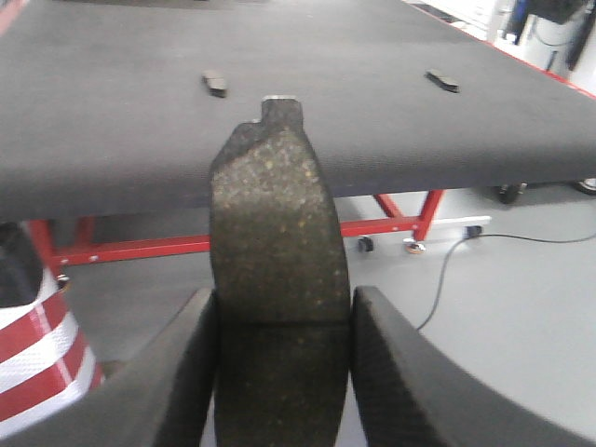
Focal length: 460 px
Taking 2000 mm as the threshold, is the spot at (49,75) beyond it from the camera?
no

Please estimate how far the spot at (207,73) lies from the spot at (291,101). Answer in millimetres.
Close to 805 mm.

Can you tell how far the spot at (139,39) is from the camera? Answer in millimetres.
It's 1079 mm away.

Which of these two is further from the camera: the spot at (478,24), the spot at (172,330)?
The spot at (478,24) lies farther out.

Checking: how far is the spot at (172,330) from the spot at (49,75)? Answer in millimetres.
908 mm or so.

What is the depth value of the spot at (264,204)? Answer in millimetres.
Depth: 114 mm.

Tell which is farther away: the spot at (207,73) or the spot at (291,101).
It would be the spot at (207,73).

